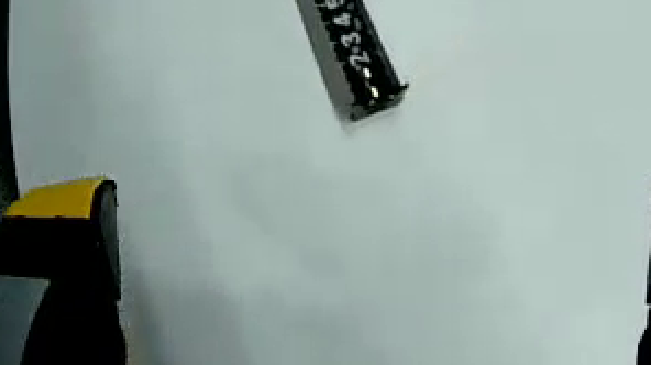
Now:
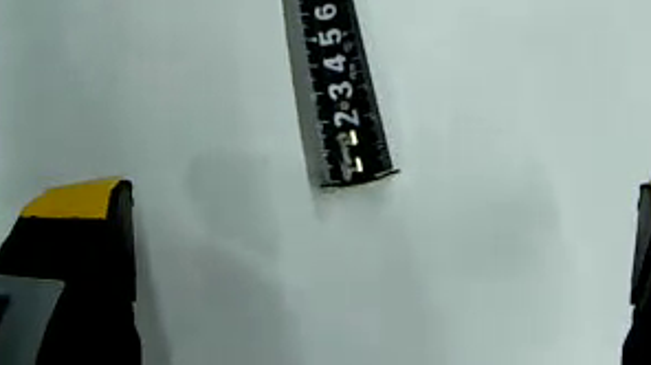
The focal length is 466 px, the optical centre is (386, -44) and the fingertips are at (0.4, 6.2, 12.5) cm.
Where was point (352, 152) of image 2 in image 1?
[370, 83]
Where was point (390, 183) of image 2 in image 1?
[401, 109]
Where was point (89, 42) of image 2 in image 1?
[125, 46]
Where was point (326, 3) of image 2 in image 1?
out of view
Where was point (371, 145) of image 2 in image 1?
[384, 75]
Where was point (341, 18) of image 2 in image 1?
out of view
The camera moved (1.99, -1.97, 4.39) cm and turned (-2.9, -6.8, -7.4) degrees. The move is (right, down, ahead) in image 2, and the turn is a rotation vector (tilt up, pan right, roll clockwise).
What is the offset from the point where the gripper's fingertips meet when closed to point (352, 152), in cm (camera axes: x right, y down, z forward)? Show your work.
Match in image 1: (370, 83)
Lens distortion: too large to triangulate
Depth ~ 14.1 cm
Right of the camera ~ -1.1 cm
Down from the camera ~ 6.3 cm
Offset = (right, down, depth) - fingertips = (-1.1, 6.3, 14.1) - (0.4, 6.2, 12.5) = (-1.5, 0.1, 1.6) cm
If I closed now, would that point be between the fingertips? no
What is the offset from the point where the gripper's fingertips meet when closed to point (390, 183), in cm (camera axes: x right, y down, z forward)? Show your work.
Match in image 1: (401, 109)
Lens distortion: too large to triangulate
Depth ~ 14.8 cm
Right of the camera ~ 0.1 cm
Down from the camera ~ 7.9 cm
Offset = (right, down, depth) - fingertips = (0.1, 7.9, 14.8) - (0.4, 6.2, 12.5) = (-0.3, 1.7, 2.3) cm
If I closed now, would that point be between the fingertips? no
